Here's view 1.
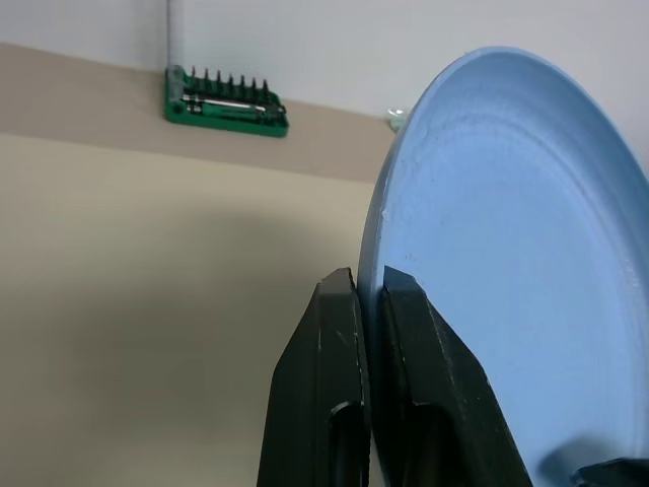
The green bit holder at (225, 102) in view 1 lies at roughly 51.1 cm from the camera.
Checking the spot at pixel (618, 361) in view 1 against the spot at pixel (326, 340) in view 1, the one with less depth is the spot at pixel (326, 340) in view 1.
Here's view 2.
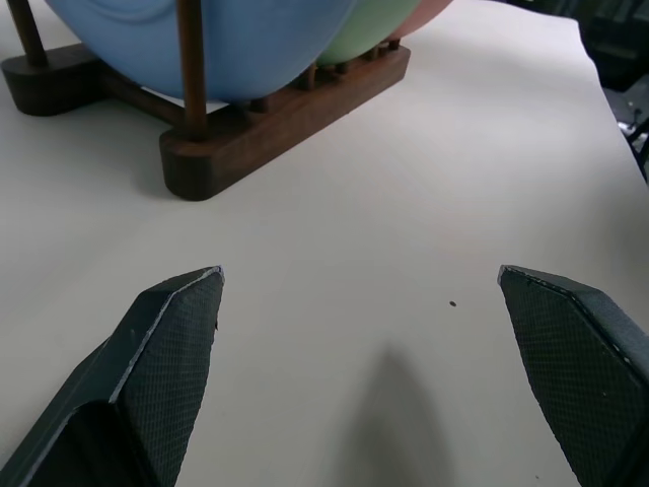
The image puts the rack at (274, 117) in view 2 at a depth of 18.3 cm.
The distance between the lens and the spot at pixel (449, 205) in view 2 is 18.3 cm.
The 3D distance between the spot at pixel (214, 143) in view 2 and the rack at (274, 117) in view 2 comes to 3.8 cm.
